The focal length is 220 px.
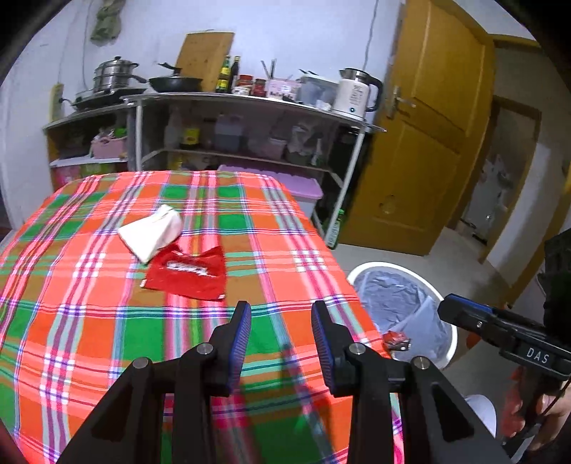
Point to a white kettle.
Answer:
(357, 93)

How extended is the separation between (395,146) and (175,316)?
1.206m

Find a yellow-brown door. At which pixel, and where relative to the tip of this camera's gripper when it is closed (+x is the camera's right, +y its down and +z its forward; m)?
(428, 142), offset (0.824, -0.642, 0.804)

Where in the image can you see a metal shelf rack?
[249, 104]

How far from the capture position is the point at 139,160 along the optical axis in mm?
815

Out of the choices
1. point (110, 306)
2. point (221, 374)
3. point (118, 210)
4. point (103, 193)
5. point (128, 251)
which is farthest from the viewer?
point (103, 193)

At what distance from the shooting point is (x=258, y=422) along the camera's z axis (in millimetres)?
128

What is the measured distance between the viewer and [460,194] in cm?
114.9

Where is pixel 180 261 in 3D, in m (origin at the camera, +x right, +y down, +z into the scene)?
(-0.118, 0.013, 0.231)

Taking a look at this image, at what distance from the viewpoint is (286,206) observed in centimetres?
41.6

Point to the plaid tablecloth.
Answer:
(89, 321)

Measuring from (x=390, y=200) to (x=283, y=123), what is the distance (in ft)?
2.556

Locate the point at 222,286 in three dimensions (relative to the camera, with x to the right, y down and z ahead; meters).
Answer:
(-0.067, 0.041, 0.232)

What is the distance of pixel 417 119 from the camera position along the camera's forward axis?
85.4cm

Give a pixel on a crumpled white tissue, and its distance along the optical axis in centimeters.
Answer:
(152, 232), 23.7 centimeters

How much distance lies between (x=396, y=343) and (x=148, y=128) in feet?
4.237

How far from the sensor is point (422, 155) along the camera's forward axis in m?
0.985

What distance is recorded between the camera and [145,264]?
0.743 feet

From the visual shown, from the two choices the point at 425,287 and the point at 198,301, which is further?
the point at 425,287

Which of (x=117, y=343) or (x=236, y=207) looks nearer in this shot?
(x=117, y=343)

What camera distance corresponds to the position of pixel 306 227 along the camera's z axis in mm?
371

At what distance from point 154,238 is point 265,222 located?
177mm

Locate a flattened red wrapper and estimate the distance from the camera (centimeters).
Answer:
(188, 272), 23.6 centimeters
